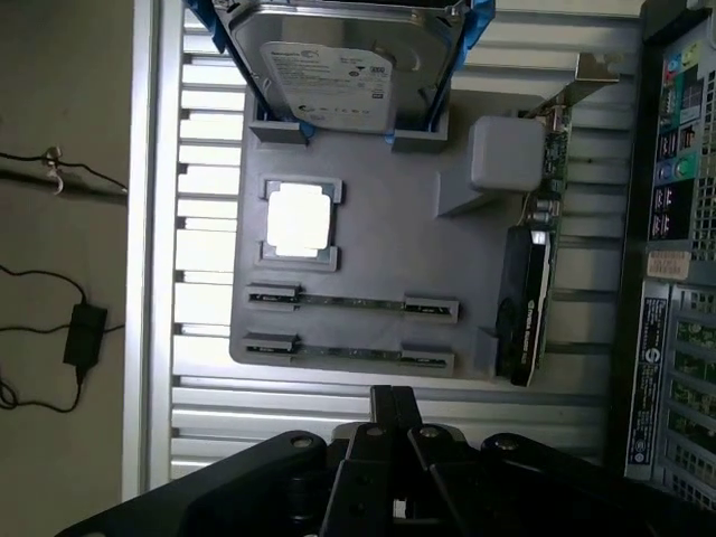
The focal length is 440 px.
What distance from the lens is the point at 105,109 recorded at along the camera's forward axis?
119.1cm

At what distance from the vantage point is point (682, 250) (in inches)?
10.51

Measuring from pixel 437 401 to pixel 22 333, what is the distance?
4.417 feet

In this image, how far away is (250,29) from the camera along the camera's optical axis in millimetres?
182

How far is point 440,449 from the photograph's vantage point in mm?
101

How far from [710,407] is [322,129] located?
30.5 cm

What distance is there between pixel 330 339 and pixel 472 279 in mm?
111

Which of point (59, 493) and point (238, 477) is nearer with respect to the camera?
point (238, 477)

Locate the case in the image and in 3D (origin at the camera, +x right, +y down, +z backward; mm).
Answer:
[681, 224], at (201, -31, -269)

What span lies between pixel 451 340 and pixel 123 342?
1.16 meters

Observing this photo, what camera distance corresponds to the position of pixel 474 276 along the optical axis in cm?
31.4

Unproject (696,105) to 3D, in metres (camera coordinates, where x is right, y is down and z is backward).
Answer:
(0.205, -0.101, -0.263)

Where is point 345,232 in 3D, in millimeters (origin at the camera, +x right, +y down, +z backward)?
(-9, -30, -315)

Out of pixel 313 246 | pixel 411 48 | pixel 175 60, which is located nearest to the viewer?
pixel 411 48

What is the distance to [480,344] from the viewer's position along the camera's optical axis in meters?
0.30

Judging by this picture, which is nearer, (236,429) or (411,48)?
(411,48)

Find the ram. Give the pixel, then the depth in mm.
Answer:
(352, 301), 316 mm

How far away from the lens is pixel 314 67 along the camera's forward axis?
21.3 cm

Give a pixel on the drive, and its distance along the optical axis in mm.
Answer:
(337, 66), 210 mm

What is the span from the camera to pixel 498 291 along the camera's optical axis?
314mm
